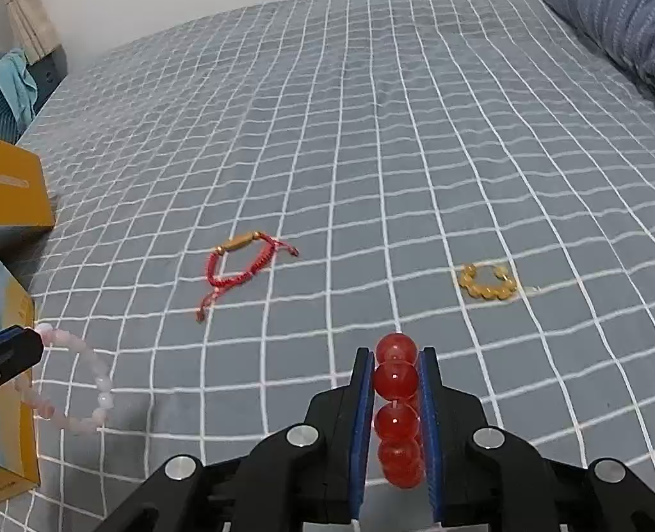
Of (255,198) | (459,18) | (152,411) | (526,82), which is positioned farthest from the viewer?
(459,18)

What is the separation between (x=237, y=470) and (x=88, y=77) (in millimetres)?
1246

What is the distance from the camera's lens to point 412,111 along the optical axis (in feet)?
1.629

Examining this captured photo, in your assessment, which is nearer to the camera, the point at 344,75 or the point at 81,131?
the point at 344,75

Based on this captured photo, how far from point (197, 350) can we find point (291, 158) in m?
0.262

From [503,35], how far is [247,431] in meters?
0.819

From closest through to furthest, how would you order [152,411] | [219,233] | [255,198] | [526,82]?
[152,411] < [219,233] < [255,198] < [526,82]

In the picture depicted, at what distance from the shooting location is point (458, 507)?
0.058 meters

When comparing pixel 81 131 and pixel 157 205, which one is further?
pixel 81 131

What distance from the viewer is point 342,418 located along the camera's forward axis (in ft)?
0.269

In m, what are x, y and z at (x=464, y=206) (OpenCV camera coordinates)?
(0.124, -0.055, 0.342)

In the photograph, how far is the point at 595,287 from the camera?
251 mm

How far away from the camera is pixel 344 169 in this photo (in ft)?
1.380

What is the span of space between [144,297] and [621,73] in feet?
2.668

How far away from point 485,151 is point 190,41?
32.75 inches

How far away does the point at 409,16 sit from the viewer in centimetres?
72.8

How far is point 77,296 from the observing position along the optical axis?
36.5 cm

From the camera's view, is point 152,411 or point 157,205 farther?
point 157,205

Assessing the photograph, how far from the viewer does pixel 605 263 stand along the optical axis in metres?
0.261

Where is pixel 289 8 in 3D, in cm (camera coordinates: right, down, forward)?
(-12.7, -66.0, 86.3)

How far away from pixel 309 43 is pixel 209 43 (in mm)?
281

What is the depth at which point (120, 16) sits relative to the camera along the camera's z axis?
0.921 m

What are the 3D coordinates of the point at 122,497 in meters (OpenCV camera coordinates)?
(-0.159, 0.165, 0.225)
